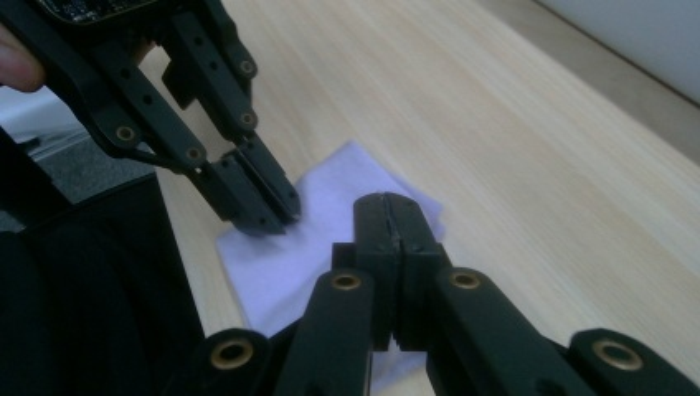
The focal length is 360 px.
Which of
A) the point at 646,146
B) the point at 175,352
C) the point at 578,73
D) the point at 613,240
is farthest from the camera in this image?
the point at 175,352

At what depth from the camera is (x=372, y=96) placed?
214 mm

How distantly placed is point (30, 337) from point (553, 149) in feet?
1.053

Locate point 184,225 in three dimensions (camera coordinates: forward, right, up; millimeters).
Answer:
(182, -84, -14)

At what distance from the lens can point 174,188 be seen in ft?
0.636

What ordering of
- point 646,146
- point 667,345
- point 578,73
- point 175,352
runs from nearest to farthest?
point 667,345, point 646,146, point 578,73, point 175,352

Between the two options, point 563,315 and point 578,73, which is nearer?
point 563,315

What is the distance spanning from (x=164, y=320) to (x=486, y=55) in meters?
0.283

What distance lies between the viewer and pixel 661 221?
15.9cm

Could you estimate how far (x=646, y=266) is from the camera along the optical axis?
15.0 cm

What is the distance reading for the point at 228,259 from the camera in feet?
0.558

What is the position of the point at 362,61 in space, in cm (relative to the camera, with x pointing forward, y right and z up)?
(23.0, 0.8, 8.7)

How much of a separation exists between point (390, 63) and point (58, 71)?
171 mm

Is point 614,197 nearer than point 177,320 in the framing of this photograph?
Yes

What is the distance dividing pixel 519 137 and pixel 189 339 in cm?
24.8

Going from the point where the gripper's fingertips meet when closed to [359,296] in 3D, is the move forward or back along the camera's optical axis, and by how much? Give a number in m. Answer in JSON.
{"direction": "back", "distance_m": 0.051}

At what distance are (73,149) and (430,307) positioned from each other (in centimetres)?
121.9

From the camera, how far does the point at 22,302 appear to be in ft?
0.759

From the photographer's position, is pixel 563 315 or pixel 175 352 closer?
pixel 563 315

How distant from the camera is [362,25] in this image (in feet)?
0.814

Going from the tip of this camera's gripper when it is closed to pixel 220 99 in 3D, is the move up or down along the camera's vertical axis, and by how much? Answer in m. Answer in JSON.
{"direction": "up", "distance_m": 0.047}

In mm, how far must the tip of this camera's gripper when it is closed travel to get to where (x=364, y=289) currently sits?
50

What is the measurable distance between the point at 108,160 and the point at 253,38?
90.9cm

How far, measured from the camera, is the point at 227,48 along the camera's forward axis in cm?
14.9

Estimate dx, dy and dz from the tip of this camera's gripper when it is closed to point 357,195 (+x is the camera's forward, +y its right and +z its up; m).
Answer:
(0.069, -0.005, 0.008)

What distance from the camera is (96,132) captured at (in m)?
0.117

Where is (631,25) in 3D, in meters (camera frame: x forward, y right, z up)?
(0.191, 0.151, 0.092)
